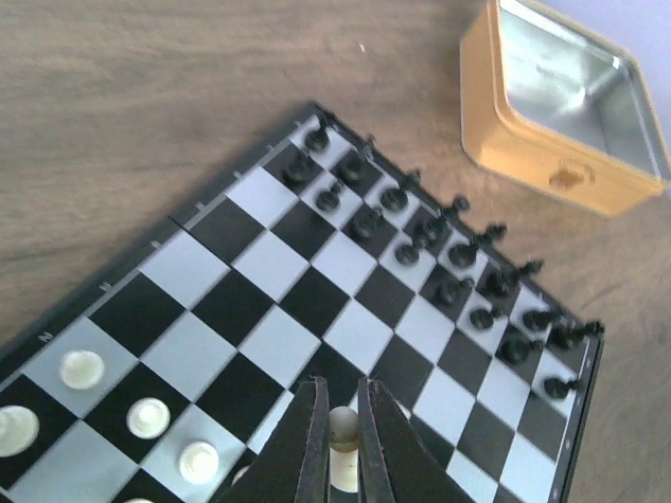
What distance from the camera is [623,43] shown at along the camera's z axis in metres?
0.504

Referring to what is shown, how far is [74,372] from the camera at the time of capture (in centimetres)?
17.5

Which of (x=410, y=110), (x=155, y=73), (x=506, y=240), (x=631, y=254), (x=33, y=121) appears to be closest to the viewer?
(x=33, y=121)

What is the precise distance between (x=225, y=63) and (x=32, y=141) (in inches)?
5.53

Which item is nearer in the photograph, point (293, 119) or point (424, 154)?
point (293, 119)

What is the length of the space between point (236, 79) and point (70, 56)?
0.105 metres

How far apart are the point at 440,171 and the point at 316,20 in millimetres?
176

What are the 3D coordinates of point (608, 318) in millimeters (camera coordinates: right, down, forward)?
(227, 55, 337)

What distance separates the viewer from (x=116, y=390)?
18.2 centimetres

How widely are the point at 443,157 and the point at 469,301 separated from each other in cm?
13.7

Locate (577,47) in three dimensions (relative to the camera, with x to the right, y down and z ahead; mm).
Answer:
(262, -222, 444)

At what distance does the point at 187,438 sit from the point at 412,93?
1.062ft

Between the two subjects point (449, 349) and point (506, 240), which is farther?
point (506, 240)

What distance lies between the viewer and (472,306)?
0.270 m

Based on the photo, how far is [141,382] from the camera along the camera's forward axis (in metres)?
0.186

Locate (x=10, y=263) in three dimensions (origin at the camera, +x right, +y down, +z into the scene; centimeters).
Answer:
(-16.0, 0.6, 20.4)

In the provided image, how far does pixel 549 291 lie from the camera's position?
0.325m

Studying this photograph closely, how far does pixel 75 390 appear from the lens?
0.177 metres

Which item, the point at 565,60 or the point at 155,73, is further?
the point at 565,60

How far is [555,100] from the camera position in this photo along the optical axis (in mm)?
458

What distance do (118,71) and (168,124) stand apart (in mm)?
51

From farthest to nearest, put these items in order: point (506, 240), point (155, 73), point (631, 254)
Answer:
point (631, 254) → point (506, 240) → point (155, 73)

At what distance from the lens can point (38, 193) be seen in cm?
22.3
